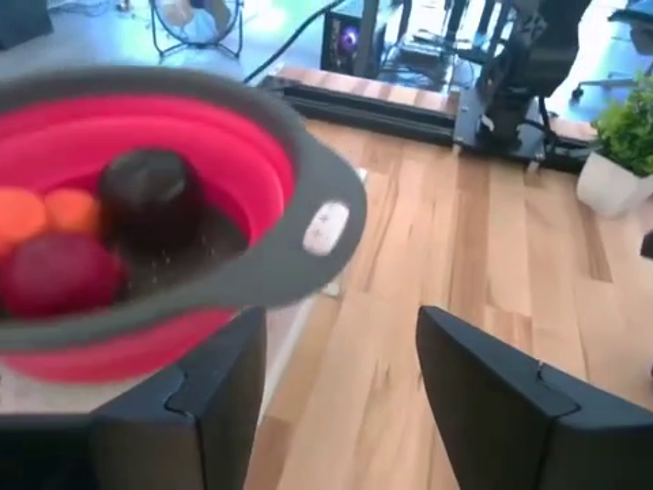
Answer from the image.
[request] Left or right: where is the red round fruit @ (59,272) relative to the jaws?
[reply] left
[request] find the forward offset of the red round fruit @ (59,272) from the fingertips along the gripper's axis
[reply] about 78 mm
